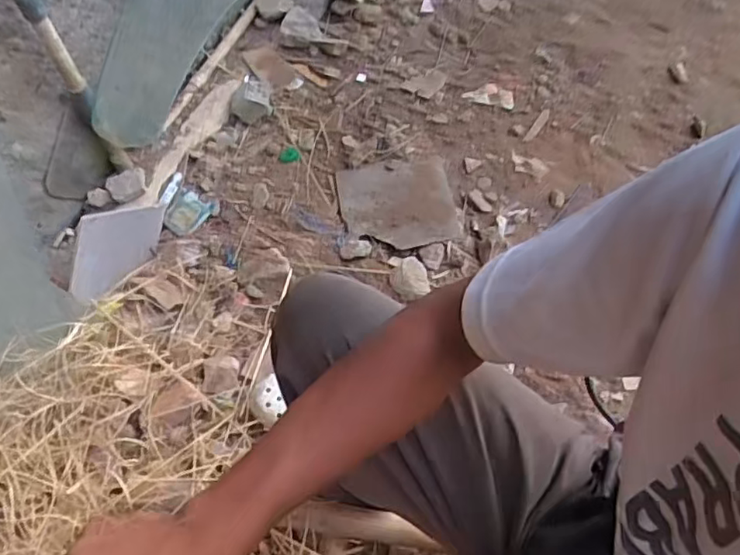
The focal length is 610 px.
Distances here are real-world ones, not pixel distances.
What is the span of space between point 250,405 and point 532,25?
1.200 metres

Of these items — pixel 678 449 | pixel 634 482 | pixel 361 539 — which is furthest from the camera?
pixel 361 539

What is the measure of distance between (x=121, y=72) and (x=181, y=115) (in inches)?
6.19

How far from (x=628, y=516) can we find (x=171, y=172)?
104.2 cm

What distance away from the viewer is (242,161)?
122.5cm

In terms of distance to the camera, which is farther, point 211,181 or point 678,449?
point 211,181

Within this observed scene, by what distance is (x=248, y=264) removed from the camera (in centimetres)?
109.1

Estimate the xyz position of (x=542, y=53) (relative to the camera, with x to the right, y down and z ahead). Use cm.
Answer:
(41.6, -54.1, 147.4)

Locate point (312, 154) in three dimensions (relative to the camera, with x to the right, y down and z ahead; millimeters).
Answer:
(-118, -251, 1249)

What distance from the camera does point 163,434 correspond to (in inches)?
36.08

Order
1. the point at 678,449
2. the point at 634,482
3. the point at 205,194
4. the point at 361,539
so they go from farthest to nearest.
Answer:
the point at 205,194, the point at 361,539, the point at 634,482, the point at 678,449

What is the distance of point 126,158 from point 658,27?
4.235 ft

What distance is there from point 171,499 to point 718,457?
67.4cm

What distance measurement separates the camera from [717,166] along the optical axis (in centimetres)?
27.8

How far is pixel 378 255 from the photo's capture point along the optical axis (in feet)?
3.686

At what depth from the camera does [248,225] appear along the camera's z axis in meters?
1.150

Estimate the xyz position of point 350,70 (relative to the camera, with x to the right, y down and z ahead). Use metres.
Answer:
(-0.045, -0.468, 1.384)

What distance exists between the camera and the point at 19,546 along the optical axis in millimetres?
780

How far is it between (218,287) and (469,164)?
21.49 inches

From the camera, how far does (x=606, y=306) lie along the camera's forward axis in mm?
345

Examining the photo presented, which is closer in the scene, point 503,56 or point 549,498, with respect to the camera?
point 549,498

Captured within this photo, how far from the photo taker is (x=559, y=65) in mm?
1444

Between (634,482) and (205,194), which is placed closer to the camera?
(634,482)
